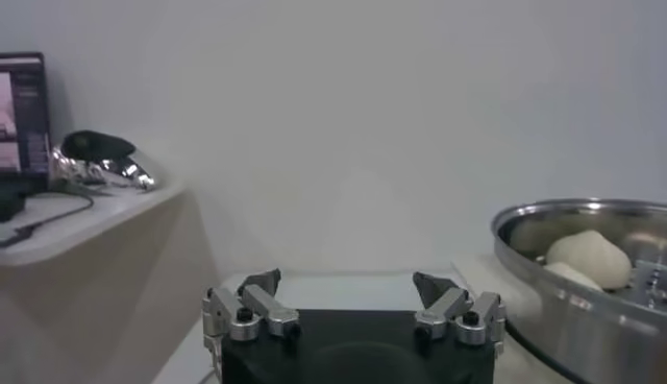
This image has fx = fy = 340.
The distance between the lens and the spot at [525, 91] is 0.597 meters.
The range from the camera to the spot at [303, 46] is 0.606 meters.
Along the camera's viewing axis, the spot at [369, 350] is 0.135 meters out.
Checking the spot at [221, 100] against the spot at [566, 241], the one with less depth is the spot at [566, 241].
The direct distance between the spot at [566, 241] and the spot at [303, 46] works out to 0.498 meters.
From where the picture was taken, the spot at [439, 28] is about 0.581 meters away.
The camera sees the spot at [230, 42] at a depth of 0.612 meters.
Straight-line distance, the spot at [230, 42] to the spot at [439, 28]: 0.366 meters.
